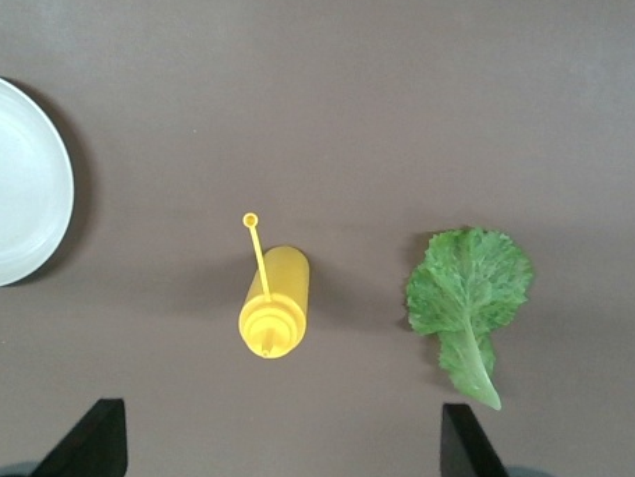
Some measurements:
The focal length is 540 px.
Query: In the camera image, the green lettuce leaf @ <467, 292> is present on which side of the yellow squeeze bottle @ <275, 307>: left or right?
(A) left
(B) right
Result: B
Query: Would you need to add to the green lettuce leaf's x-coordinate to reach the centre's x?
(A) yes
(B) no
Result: B
